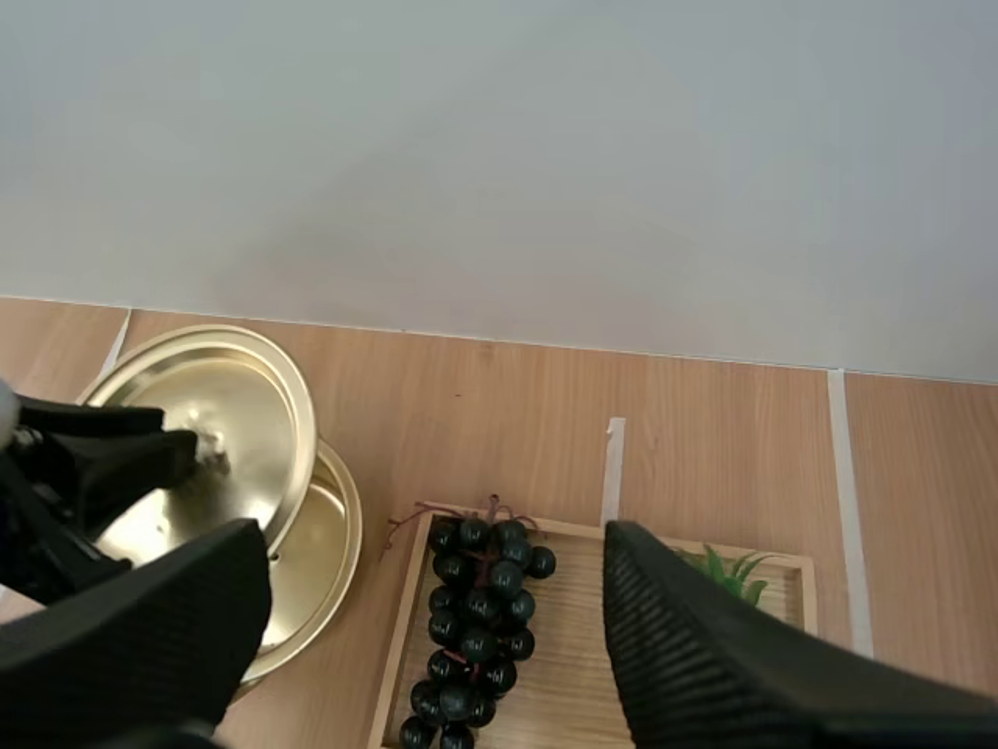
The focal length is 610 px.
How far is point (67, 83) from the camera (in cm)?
32.9
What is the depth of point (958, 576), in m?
0.40
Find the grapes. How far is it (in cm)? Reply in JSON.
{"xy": [476, 626], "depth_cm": 35.6}
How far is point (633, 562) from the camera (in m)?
0.10
